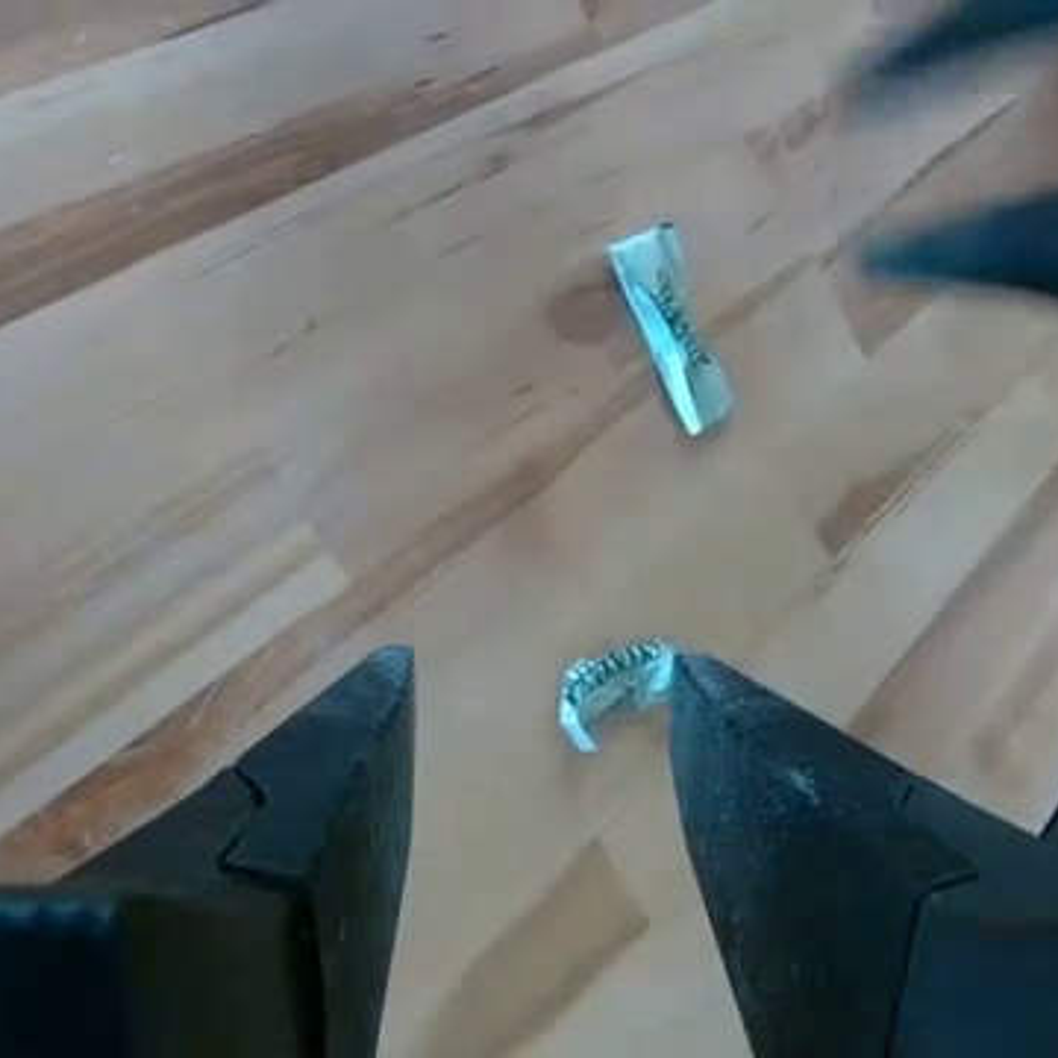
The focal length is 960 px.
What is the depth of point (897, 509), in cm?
33.4
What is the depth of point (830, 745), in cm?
8.2
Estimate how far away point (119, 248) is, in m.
0.214
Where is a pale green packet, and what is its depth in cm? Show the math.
Location: (648, 254)
Endpoints: (638, 236), (716, 423)
Span in the image = √((716 - 638)² + (423 - 236)²) = 203 px
Physical span ≈ 6.2 cm
Depth = focal length × physical span / span in the image = 960 × 6.2 / 203 = 29.3 cm
